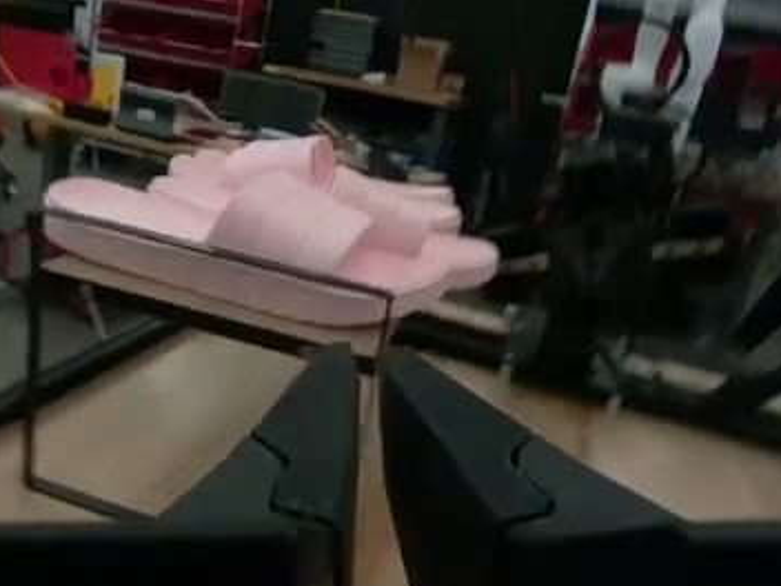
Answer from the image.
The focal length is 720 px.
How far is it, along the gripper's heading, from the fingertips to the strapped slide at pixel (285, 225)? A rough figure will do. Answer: Counting only the direction the gripper points, the strapped slide at pixel (285, 225) is ahead of the jaw tips by 280 mm.
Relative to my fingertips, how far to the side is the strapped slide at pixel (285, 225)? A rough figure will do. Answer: Lining my fingers up with the strapped slide at pixel (285, 225) takes a sideways move of 21 mm left.
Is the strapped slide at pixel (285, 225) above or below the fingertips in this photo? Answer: The strapped slide at pixel (285, 225) appears above the fingertips in the photo.
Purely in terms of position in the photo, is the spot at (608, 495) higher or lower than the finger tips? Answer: In the photo, the spot at (608, 495) appears lower than the finger tips.
